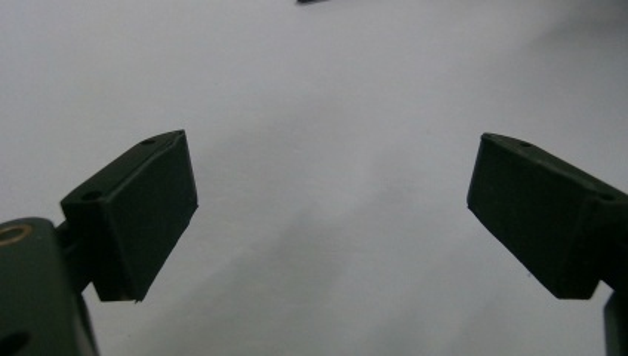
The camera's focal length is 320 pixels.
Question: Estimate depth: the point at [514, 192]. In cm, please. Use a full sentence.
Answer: Looking through the camera, the point at [514, 192] is about 7.7 centimetres away.

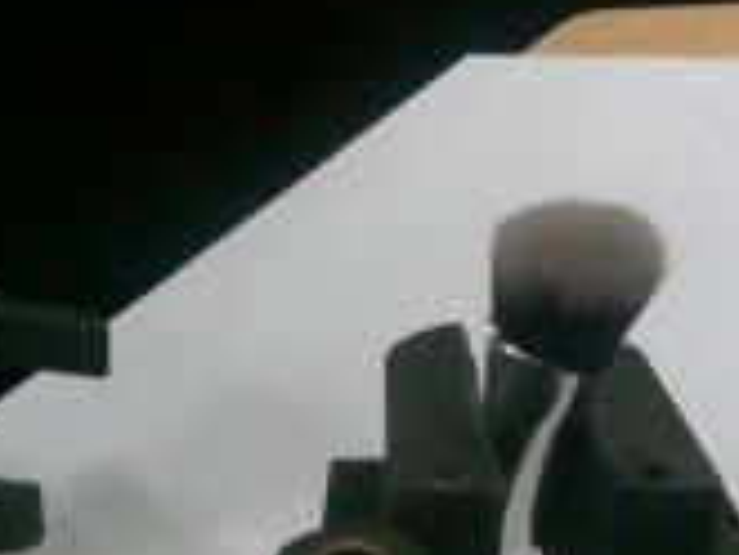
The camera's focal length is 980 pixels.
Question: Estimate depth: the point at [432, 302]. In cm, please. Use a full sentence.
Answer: Looking through the camera, the point at [432, 302] is about 42.2 centimetres away.

